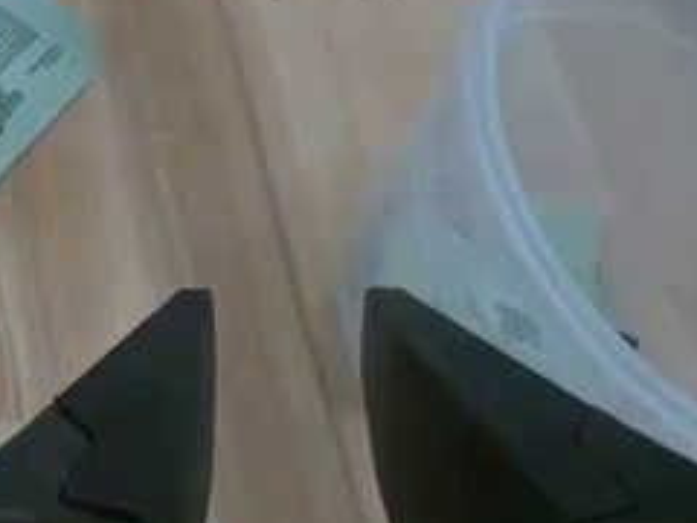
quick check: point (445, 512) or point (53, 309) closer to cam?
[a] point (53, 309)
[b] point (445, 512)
b
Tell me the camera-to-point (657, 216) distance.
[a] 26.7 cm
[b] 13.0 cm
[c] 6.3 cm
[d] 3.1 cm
a
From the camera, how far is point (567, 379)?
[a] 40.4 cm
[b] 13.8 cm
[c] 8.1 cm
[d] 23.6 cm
b
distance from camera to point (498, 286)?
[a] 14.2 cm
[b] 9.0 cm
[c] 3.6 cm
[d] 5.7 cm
a
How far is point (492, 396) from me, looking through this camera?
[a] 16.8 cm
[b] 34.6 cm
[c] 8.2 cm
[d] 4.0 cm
c
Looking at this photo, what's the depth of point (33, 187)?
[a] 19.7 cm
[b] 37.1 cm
a
